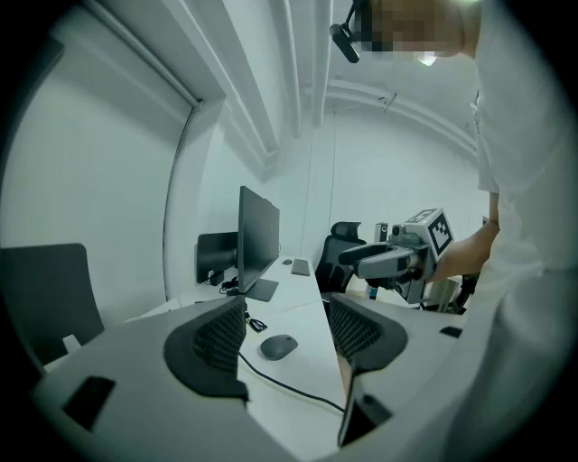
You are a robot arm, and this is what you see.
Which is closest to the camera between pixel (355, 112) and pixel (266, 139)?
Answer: pixel (266, 139)
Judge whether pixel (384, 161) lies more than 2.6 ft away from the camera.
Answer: yes
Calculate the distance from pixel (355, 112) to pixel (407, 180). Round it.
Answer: approx. 4 ft
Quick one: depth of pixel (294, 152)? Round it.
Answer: approx. 5 ft
